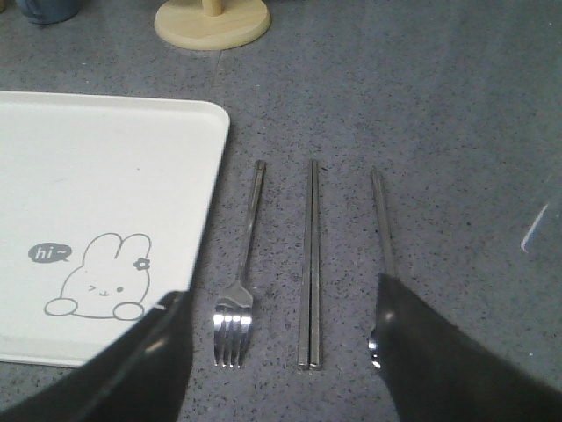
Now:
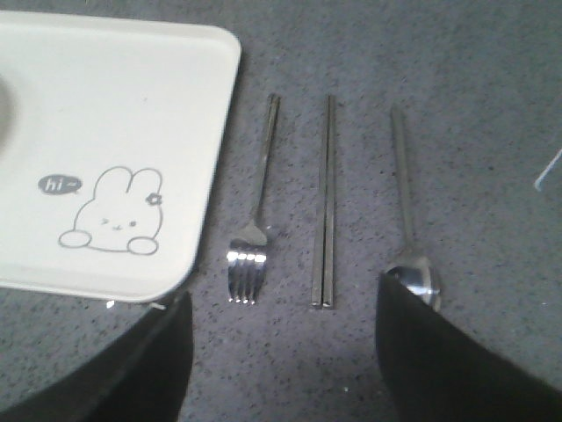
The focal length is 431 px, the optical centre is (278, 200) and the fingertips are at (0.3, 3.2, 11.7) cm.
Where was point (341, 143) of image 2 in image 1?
[324, 204]
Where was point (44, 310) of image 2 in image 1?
[24, 383]
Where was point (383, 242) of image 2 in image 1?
[368, 298]
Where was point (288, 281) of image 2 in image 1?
[275, 342]
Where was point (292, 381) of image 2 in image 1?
out of view
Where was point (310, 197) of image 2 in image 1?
[296, 256]
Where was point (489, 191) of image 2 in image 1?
[468, 245]
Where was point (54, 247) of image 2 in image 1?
[40, 316]
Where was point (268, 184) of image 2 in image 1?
[255, 245]
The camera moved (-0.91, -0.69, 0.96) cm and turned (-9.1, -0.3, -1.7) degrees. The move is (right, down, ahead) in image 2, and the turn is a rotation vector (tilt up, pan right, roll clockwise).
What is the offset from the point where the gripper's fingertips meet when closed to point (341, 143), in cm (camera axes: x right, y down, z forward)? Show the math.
Same point in image 1: (324, 204)
Lens distortion: small
Without the rotation = (324, 204) rotated by (9.1, 0.3, 1.7) degrees = (328, 136)
Shift in x = 328 − 341 = -13 px
Pixels from centre = 328 − 278 = 50 px
Depth = (focal length × move right − pixels from centre × move ahead) / shift = (431 × (-0.91) − 50 × 0.96) / (-13) = (-392.21 − 48) / (-13) = -440.21 / (-13) = 33.9 cm
Right of the camera = (x − centre x) × depth / focal length = (341 − 278) × 33.9 / 431 = 5.0 cm
Down from the camera = (y − centre y) × depth / focal length = (143 − 200) × 33.9 / 431 = -4.5 cm
From the fingertips = (right, down, depth) − fingertips = (5.0, -4.5, 33.9) − (0.3, 3.2, 11.7) = (4.7, -7.7, 22.2) cm
Is that point where the fingertips would close? no
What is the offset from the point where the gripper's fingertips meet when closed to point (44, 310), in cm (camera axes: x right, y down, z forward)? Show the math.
Same point in image 1: (24, 383)
Lens distortion: small, but there's too little parallax to triangulate reliably
Depth by eye ≈ 27.5 cm
Right of the camera ≈ -14.7 cm
Down from the camera ≈ 6.9 cm
From the fingertips = (right, down, depth) − fingertips = (-14.7, 6.9, 27.5) − (0.3, 3.2, 11.7) = (-15.0, 3.7, 15.8) cm
Is that point where the fingertips would close? no
